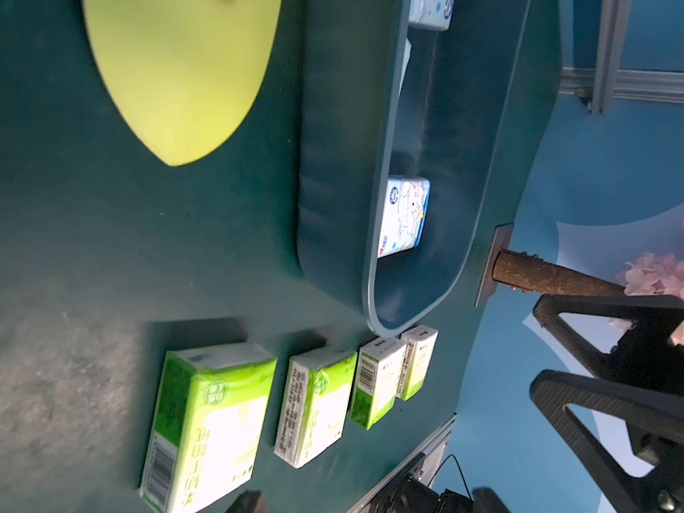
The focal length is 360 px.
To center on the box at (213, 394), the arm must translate left.
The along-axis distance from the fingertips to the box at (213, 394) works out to 6.8 cm.
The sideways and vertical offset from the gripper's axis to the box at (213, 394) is 7.4 cm left and 3.3 cm down.
